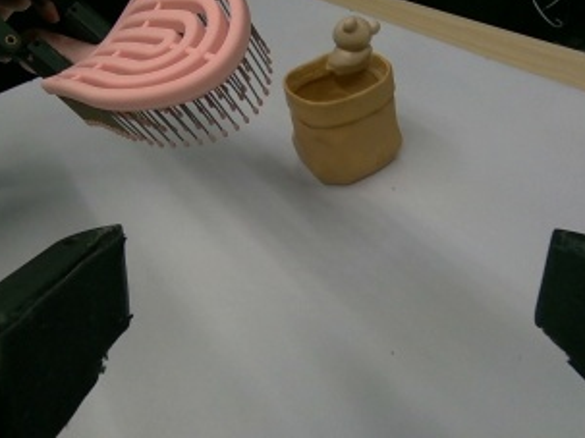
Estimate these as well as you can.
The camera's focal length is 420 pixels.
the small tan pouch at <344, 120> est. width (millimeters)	73
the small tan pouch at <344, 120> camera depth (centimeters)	28.1
